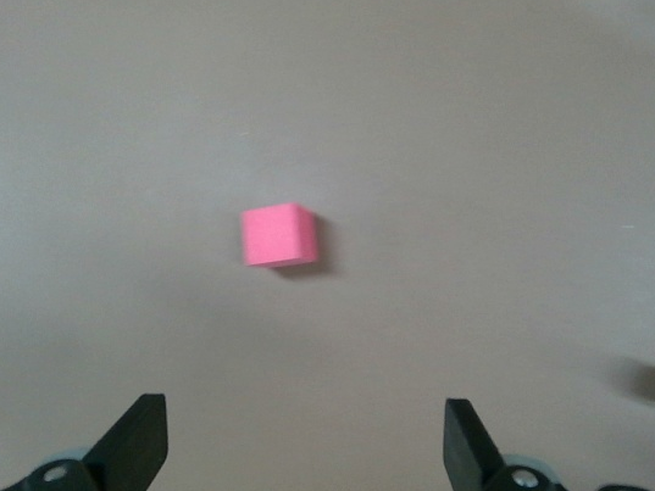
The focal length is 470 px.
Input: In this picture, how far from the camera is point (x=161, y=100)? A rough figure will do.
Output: 63 centimetres
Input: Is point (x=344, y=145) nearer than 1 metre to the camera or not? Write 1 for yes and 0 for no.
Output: 1
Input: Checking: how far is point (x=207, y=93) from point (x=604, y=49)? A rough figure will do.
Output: 46 centimetres
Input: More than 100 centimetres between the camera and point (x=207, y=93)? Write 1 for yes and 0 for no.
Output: 0
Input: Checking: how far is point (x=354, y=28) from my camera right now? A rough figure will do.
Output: 56 centimetres
